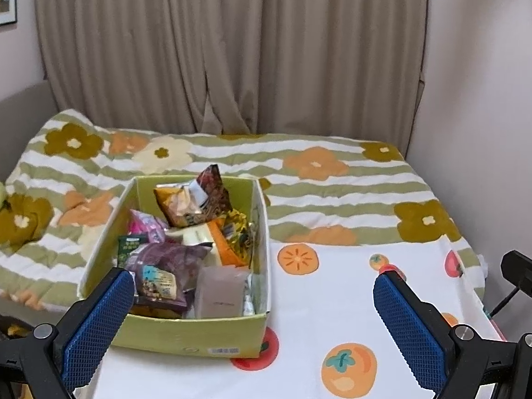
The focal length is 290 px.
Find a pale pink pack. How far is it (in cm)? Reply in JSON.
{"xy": [218, 299], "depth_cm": 35.7}
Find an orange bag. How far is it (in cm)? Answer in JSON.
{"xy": [181, 203], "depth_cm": 41.5}
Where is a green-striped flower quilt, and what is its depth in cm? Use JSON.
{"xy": [301, 170], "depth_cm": 116.3}
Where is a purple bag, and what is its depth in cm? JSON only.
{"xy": [167, 258], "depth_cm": 32.5}
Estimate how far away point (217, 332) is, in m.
0.31
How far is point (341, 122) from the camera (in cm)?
153.6
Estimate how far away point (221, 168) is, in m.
1.18
